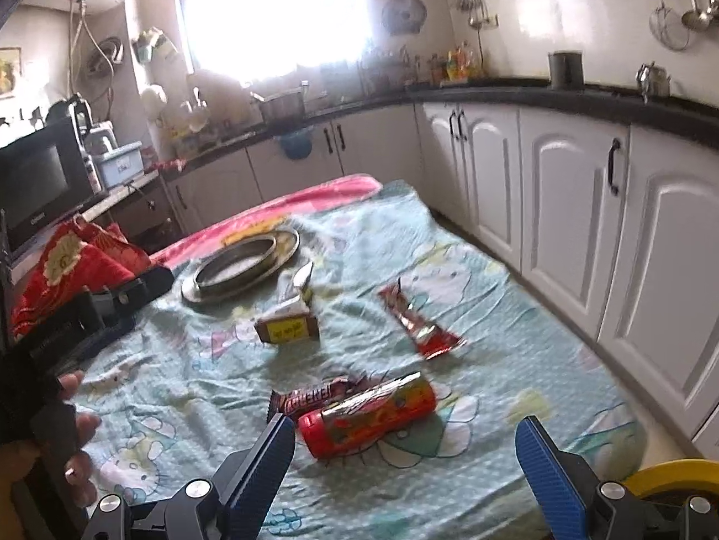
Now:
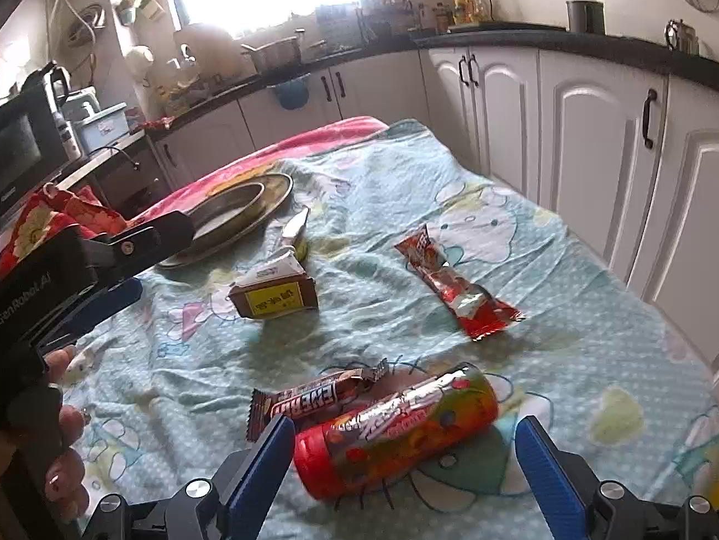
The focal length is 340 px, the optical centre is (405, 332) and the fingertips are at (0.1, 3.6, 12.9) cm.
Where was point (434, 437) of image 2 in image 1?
[391, 414]
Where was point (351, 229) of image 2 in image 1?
[345, 280]
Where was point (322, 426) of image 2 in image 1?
[320, 409]
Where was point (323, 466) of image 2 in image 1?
[319, 431]
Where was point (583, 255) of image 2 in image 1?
[518, 295]
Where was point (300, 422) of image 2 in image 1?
[304, 410]
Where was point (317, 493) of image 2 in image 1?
[315, 452]
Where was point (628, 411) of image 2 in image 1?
[539, 405]
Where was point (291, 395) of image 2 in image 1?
[299, 393]
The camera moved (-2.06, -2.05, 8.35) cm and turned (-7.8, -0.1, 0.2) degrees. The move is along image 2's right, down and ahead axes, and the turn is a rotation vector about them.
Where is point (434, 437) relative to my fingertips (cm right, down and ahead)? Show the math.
In image 1: (391, 414)
Lens distortion: small
Without the rotation = (391, 414) rotated by (7.8, 0.1, -0.2) degrees = (392, 366)
Parallax in y = 366 - 437 = -71 px
Pixels from centre = 366 - 332 = 34 px
Depth = (focal length * move down - pixels from centre * move ahead) / parallax = (340 * (-2.05) - 34 * 8.35) / (-71) = (-697 - 283.9) / (-71) = -980.9 / (-71) = 13.8 cm
Right of the camera = (x - centre x) * depth / focal length = (434 - 405) * 13.8 / 340 = 1.2 cm
Down from the camera = (y - centre y) * depth / focal length = (437 - 332) * 13.8 / 340 = 4.3 cm
Offset = (right, down, depth) - fingertips = (1.2, 4.3, 13.8) - (0.1, 3.6, 12.9) = (1.1, 0.7, 0.9) cm
Would the fingertips close on that exact spot? maybe
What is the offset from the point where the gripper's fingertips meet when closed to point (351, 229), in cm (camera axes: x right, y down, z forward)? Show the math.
In image 1: (345, 280)
Lens distortion: small
Without the rotation = (345, 280) rotated by (7.8, 0.1, -0.2) degrees = (344, 232)
Parallax in x = 344 - 351 = -7 px, too small to triangulate
Depth ~ 29.1 cm
Right of the camera ~ -4.8 cm
Down from the camera ~ -9.2 cm
Offset = (right, down, depth) - fingertips = (-4.8, -9.2, 29.1) - (0.1, 3.6, 12.9) = (-4.9, -12.8, 16.2) cm
Would the fingertips close on that exact spot? no
